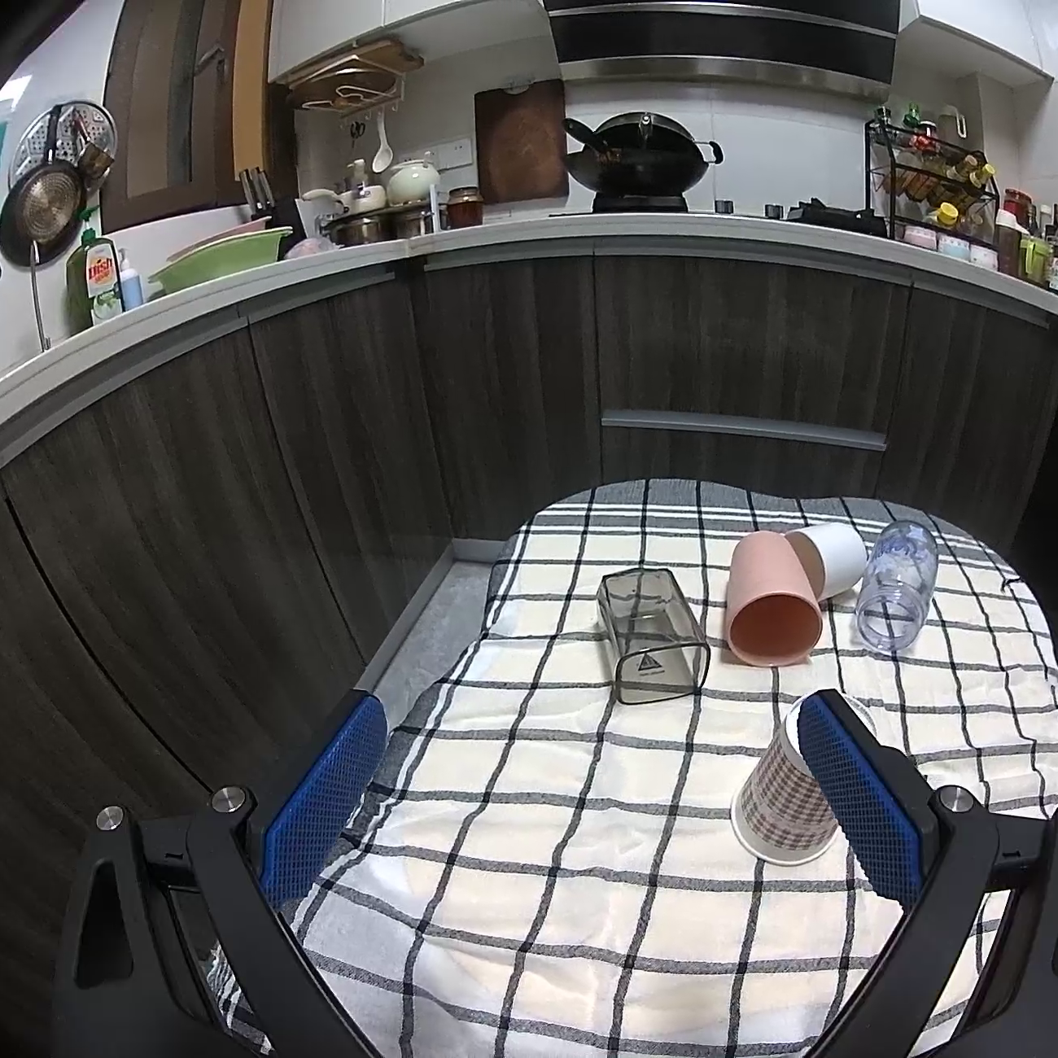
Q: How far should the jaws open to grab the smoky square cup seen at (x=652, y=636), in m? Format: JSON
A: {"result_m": 0.068}
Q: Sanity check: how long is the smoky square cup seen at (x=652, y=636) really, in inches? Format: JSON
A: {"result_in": 4.1}
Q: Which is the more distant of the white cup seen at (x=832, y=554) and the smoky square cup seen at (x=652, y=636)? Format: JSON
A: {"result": "white cup"}
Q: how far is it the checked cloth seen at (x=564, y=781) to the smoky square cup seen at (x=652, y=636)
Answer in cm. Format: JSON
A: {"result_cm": 11.6}
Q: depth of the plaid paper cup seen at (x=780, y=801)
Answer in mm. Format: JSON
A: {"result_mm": 227}
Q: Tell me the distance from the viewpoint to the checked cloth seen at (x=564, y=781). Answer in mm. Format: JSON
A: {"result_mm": 301}
